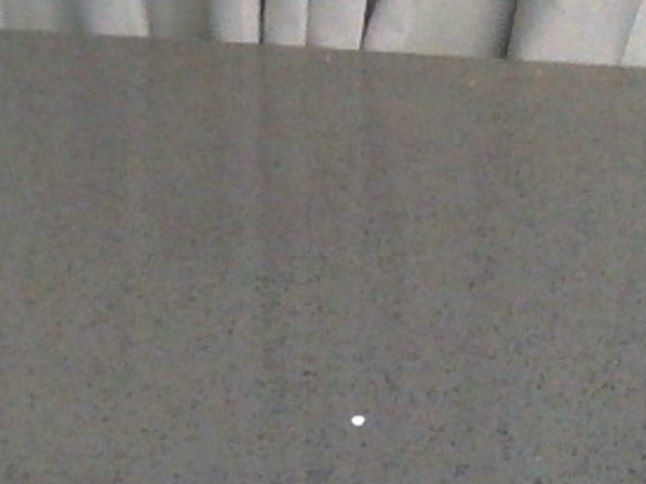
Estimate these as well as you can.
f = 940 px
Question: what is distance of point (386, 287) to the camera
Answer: 47.9 cm

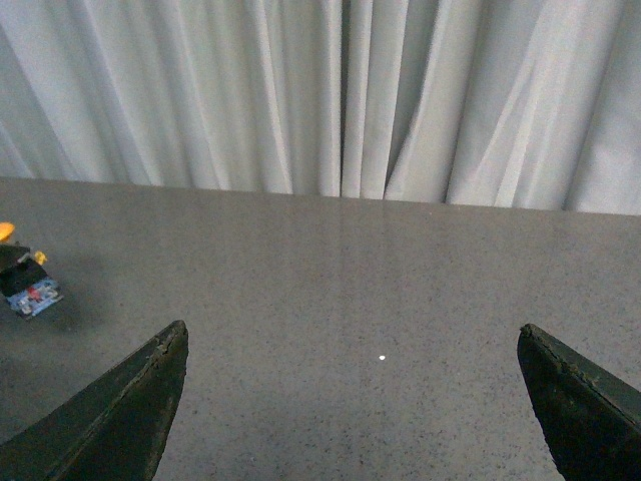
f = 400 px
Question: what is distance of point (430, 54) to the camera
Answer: 52.6 cm

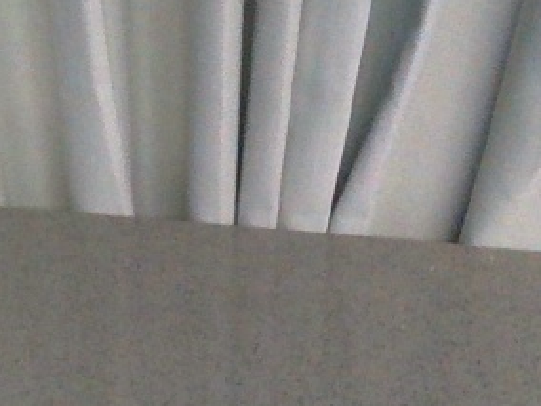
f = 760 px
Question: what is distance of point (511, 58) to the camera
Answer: 55.1 cm

